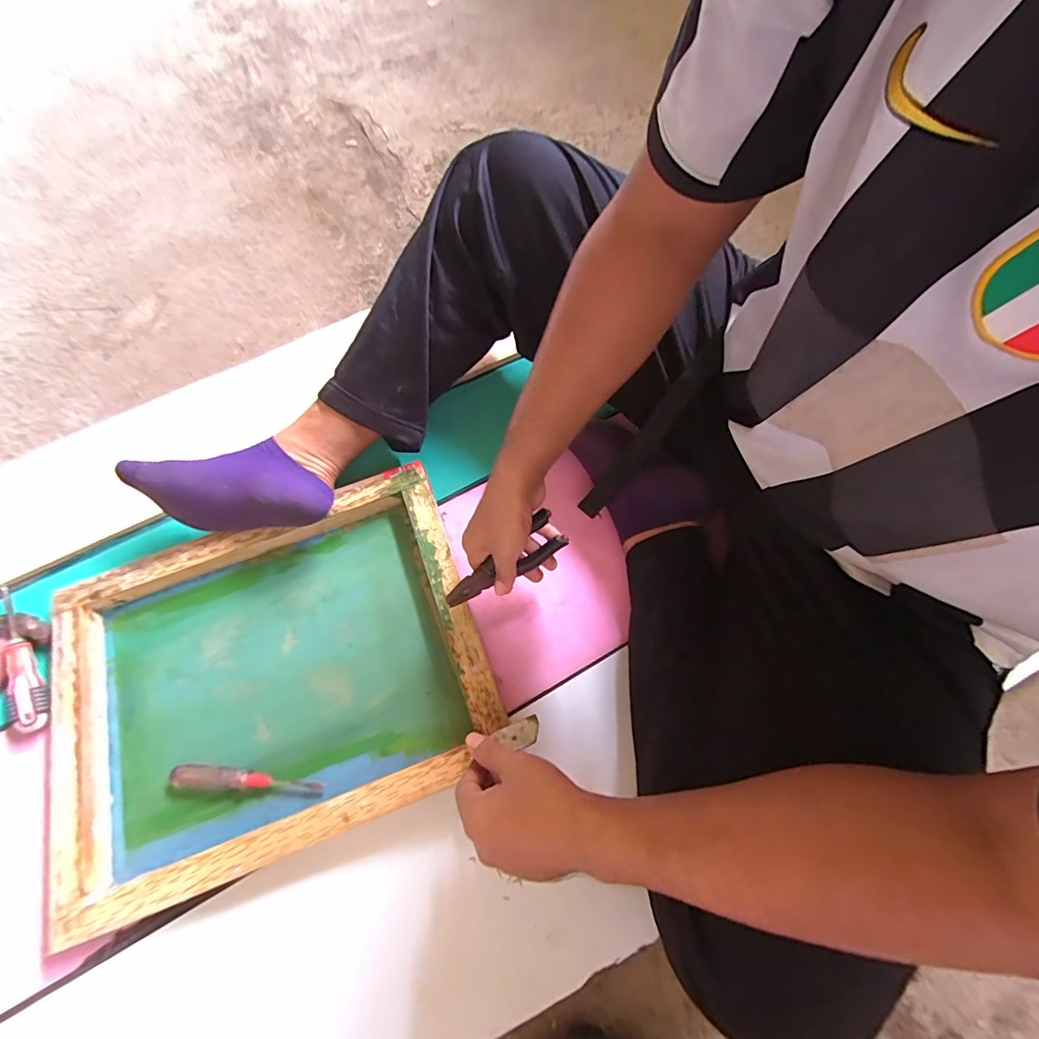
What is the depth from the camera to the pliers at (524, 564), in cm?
51.9
